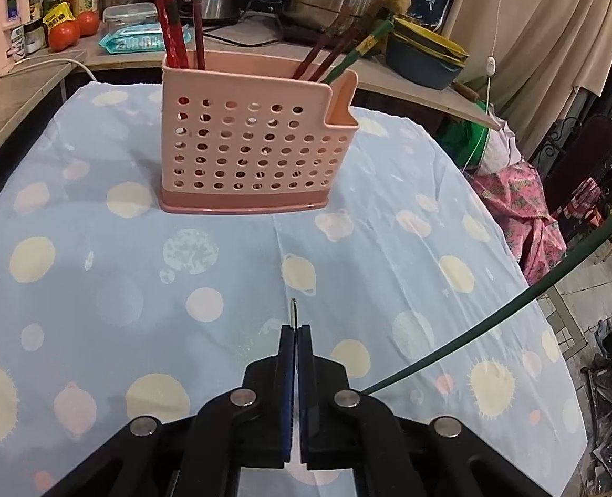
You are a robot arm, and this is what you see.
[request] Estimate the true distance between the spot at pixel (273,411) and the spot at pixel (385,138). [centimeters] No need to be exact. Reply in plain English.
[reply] approx 52cm
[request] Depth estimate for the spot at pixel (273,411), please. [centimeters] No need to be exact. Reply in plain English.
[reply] Looks like 8cm.
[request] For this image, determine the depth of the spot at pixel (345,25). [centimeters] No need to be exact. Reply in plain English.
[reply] Around 71cm.
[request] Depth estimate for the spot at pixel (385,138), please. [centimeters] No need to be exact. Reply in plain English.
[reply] Close to 52cm.
